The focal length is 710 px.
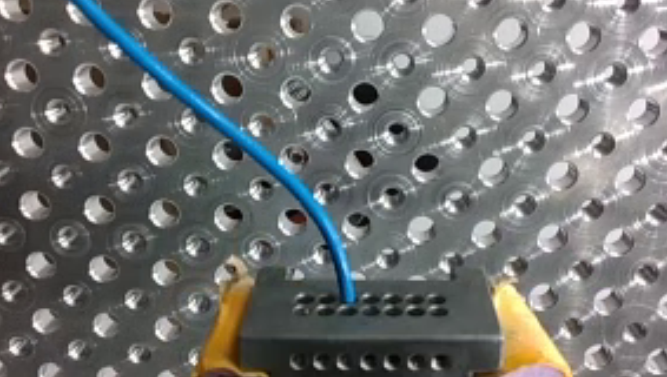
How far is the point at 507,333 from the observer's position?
122 millimetres

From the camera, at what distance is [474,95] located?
205 mm

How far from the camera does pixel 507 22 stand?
200 millimetres

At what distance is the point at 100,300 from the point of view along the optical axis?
23.4 cm

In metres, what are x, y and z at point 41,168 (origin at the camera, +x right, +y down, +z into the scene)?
(-0.089, -0.006, 0.222)

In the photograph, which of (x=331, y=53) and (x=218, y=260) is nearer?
(x=331, y=53)

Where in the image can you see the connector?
(371, 319)

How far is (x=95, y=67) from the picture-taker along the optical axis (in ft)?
0.693

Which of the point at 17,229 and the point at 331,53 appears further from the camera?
the point at 17,229

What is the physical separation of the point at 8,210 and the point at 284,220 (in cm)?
8.6

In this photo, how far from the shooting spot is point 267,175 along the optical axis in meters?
0.217

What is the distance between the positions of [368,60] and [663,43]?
8.2cm

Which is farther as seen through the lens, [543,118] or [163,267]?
[163,267]

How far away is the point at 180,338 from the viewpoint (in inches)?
9.26

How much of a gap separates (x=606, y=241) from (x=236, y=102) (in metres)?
0.120

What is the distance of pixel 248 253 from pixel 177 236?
23mm

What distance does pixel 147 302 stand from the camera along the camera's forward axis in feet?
0.767

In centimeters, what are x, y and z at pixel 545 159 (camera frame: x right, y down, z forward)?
(6.3, -0.9, 20.9)
